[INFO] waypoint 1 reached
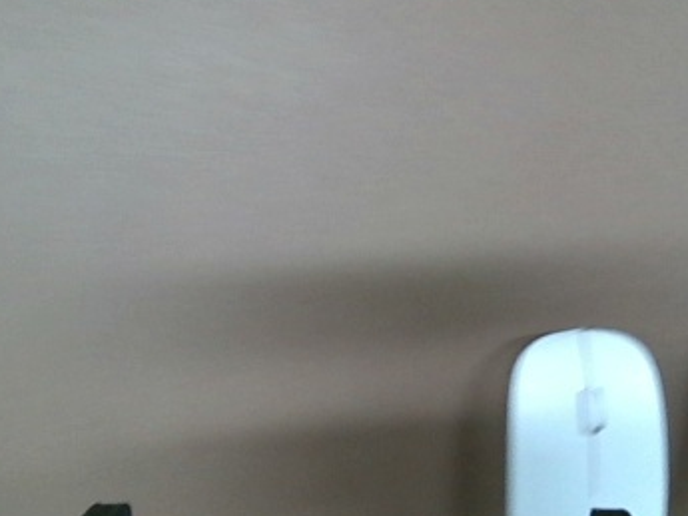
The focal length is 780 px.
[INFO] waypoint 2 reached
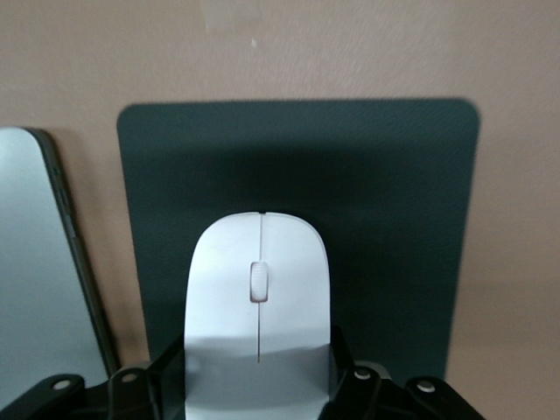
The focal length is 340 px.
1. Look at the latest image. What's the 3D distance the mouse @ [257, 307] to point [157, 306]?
My estimate is 7.4 cm.
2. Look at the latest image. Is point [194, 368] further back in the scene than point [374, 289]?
No.
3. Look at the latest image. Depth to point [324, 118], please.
15.1 cm.
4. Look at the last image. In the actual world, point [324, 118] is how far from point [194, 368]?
Around 11.8 cm, point to point.
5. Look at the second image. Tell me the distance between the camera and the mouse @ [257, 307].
Estimated at 13.5 cm.
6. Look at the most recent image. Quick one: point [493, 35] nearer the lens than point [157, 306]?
Yes.
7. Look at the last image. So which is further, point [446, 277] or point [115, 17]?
Point [446, 277] sits farther back.
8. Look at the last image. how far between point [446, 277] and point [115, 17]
Estimated: 19.4 cm.
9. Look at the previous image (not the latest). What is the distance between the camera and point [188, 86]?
Approximately 28.1 cm.
